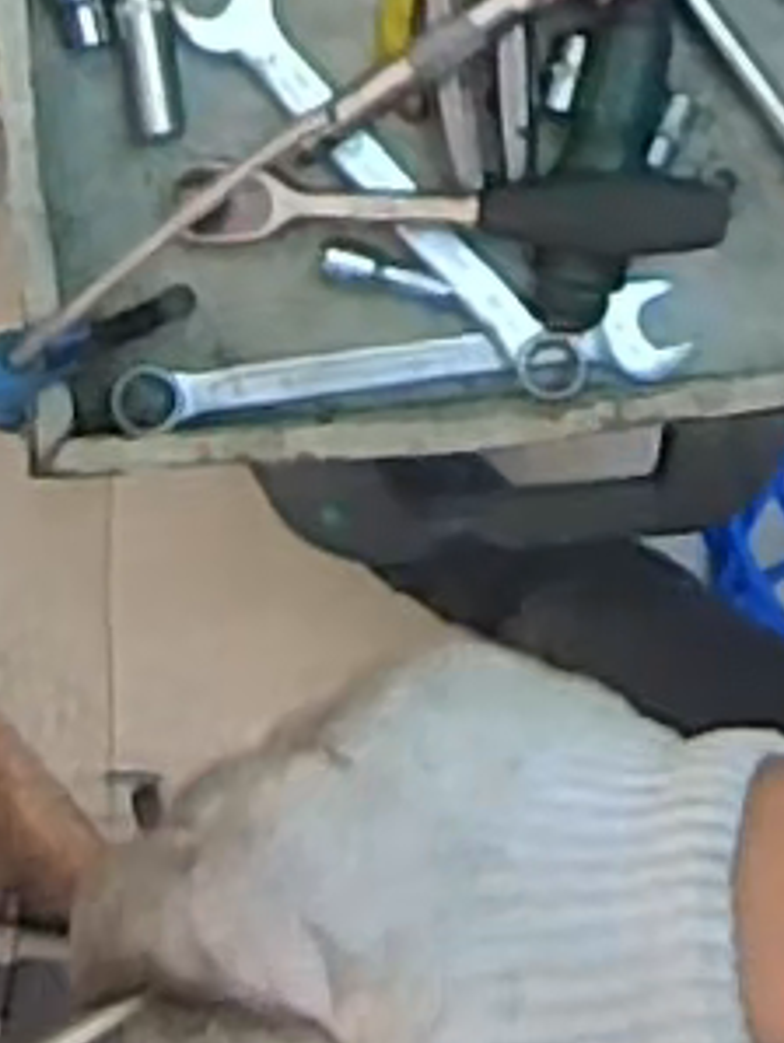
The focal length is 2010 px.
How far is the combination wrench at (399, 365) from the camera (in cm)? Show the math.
Edges: (108, 407), (690, 345)
Real size parallel to the image plane: about 21.3 cm
Size in pixels = sqrt((690 - 108)^2 + (407 - 345)^2) = 585 px
Distance from the camera = focal length * real size / size in pixels = 2010 * 21.3 / 585 = 73.2 cm
